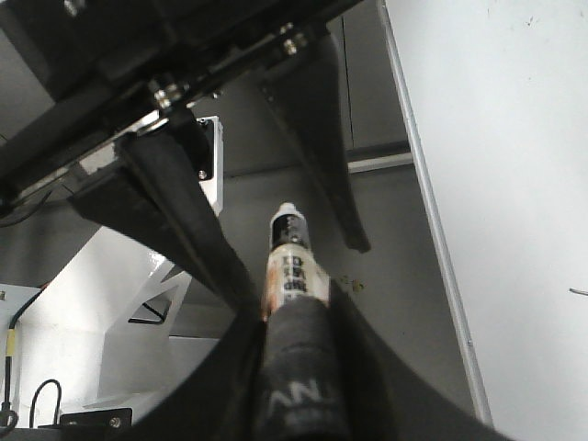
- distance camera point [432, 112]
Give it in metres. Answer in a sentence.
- Looking through the camera, point [432, 112] is about 0.546 metres away.
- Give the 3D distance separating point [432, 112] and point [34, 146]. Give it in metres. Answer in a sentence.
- In the real scene, point [432, 112] and point [34, 146] are separated by 0.484 metres, point to point.
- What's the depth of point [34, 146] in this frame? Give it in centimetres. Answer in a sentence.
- Point [34, 146] is at a depth of 14.2 centimetres.
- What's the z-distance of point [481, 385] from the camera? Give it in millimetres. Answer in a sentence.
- Relative to the camera, point [481, 385] sits at a depth of 431 millimetres.
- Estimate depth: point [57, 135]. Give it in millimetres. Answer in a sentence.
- The z-distance from the camera to point [57, 135] is 138 millimetres.
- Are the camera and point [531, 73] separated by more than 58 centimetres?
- no
